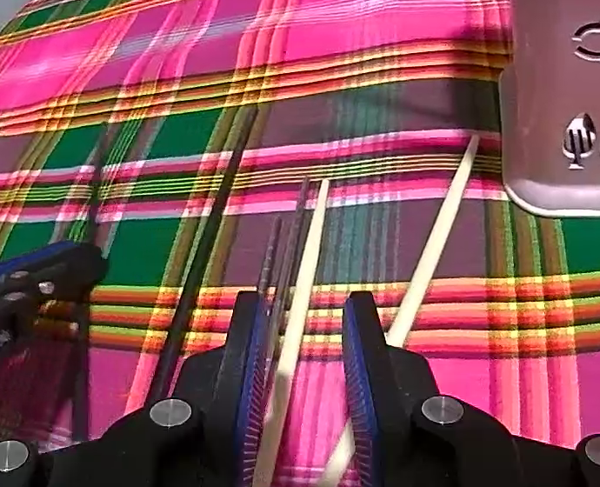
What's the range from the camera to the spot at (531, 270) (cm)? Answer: 18
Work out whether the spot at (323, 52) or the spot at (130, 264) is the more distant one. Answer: spot at (323, 52)
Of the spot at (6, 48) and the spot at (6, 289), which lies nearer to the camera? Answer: spot at (6, 289)
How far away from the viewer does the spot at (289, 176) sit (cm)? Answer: 24
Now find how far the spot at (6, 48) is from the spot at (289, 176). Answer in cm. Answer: 37
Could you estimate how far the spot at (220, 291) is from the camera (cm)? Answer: 22
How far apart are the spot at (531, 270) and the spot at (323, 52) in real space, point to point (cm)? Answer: 17
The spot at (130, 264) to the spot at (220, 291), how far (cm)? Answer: 5
